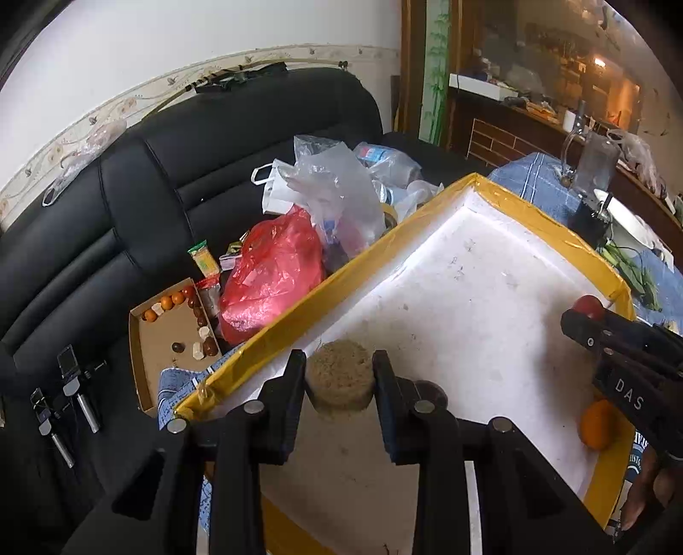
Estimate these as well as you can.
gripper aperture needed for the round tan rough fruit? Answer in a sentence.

That'd be about 2.6 cm.

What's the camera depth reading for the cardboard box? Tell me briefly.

Around 49.0 cm.

